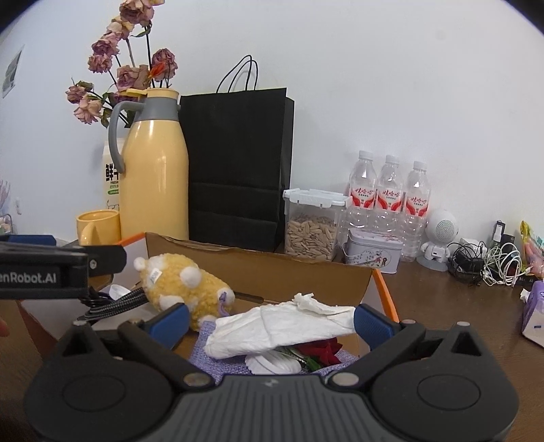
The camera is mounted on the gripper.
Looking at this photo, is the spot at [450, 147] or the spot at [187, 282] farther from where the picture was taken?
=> Looks like the spot at [450, 147].
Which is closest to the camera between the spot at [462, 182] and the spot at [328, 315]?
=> That would be the spot at [328, 315].
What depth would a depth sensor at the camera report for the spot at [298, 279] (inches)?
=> Depth: 12.2 in.
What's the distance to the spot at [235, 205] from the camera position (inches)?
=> 19.8 in.
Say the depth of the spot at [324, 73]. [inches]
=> 18.6 in from the camera.
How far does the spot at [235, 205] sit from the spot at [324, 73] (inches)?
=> They're about 14.6 in apart.
